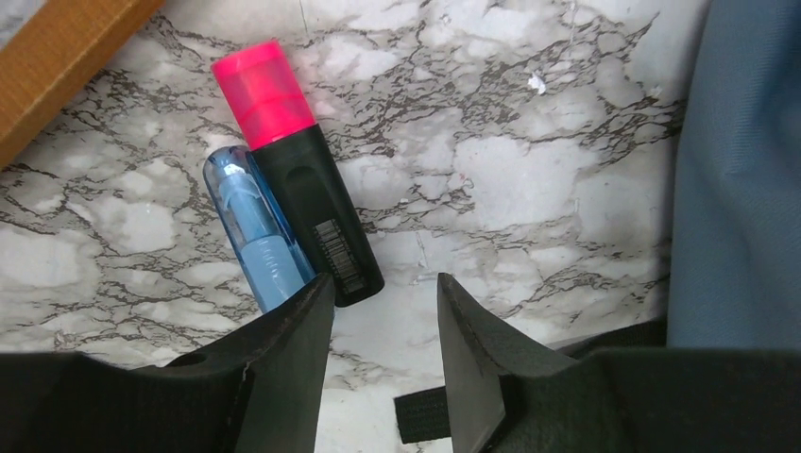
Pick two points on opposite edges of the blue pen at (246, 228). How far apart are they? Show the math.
Actual size ~ 2.1 cm
Edges: (228, 237), (277, 215)
Size in pixels = sqrt((277 - 228)**2 + (237 - 215)**2) = 54 px
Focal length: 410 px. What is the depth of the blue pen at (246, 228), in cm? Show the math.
Distance from the camera = focal length * actual size / size in pixels = 410 * 2.1 / 54 = 15.9 cm
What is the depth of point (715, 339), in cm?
16.7
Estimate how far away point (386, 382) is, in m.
0.198
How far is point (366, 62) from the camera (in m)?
0.161
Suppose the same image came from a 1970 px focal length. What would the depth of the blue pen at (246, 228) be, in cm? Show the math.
Distance from the camera = focal length * actual size / size in pixels = 1970 * 2.1 / 54 = 76.6 cm
